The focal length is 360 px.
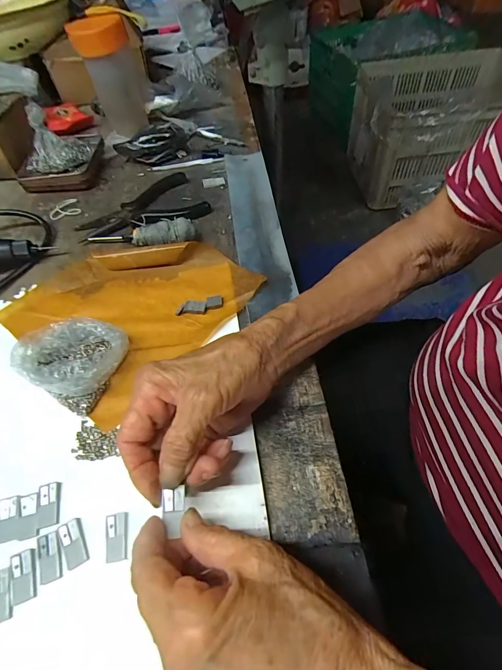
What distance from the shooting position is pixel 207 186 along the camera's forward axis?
0.48 m

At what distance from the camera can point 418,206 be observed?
4.572ft

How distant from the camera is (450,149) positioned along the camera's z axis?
133.3cm

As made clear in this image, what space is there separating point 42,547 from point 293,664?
181 mm

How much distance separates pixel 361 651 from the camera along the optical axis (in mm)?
145

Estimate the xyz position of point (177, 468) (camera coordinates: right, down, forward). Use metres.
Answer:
(-0.042, 0.077, 0.210)

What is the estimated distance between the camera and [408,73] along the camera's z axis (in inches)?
59.71

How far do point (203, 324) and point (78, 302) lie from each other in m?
0.14

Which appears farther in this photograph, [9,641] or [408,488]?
[408,488]

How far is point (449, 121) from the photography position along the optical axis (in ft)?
4.00

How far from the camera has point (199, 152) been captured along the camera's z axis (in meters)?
0.55

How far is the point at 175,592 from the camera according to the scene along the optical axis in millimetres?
148

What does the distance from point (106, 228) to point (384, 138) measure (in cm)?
117.7

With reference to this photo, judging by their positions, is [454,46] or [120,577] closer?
[120,577]

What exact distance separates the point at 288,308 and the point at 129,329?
6.41 inches

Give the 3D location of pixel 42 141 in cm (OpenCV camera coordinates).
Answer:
(-29.0, -26.8, 50.3)

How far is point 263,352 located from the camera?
23.2 centimetres

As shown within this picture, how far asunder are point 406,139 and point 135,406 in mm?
1387

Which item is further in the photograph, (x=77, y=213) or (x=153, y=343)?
(x=77, y=213)

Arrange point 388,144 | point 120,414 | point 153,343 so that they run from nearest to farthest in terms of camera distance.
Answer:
point 120,414
point 153,343
point 388,144

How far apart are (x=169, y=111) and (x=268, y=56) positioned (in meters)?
0.18

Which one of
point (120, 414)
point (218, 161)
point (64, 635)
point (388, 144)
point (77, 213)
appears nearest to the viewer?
point (64, 635)

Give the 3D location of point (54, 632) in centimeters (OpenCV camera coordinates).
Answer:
(-11.5, 17.3, 21.2)
